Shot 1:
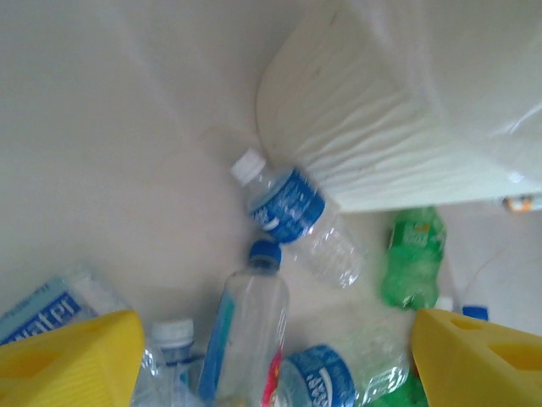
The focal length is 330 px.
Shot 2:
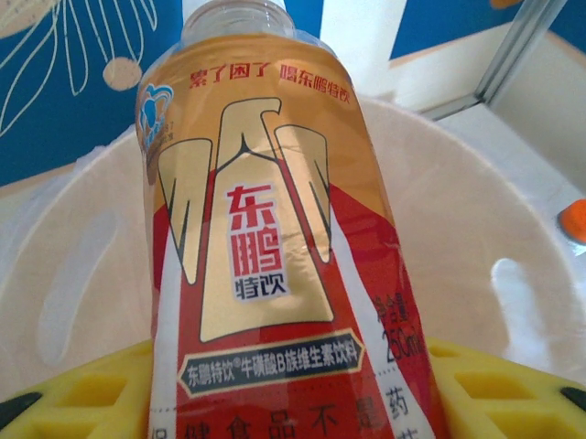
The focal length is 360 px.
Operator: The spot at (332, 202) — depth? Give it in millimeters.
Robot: 62 millimeters.
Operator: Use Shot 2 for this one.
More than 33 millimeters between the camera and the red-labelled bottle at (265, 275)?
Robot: Yes.
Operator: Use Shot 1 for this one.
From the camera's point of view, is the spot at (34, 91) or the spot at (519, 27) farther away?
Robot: The spot at (34, 91).
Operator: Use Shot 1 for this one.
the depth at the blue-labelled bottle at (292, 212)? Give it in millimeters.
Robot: 298 millimeters.
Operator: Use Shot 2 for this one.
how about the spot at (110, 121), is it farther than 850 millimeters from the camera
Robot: No.
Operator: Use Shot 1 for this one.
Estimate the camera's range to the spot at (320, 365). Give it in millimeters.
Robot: 292 millimeters.
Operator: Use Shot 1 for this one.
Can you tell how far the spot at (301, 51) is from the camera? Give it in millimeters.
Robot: 272 millimeters.
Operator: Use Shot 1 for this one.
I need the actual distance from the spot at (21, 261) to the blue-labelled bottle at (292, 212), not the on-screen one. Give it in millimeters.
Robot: 216 millimeters.
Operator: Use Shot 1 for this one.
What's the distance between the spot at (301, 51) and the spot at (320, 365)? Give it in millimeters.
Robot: 269 millimeters.
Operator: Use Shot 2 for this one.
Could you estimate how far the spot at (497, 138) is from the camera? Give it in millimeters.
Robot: 635 millimeters.
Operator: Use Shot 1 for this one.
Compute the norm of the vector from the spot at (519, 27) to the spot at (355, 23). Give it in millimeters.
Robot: 91 millimeters.
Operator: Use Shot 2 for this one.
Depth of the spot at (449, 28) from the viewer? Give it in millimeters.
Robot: 526 millimeters.
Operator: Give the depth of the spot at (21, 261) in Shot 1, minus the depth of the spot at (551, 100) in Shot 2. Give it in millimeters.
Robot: -367 millimeters.
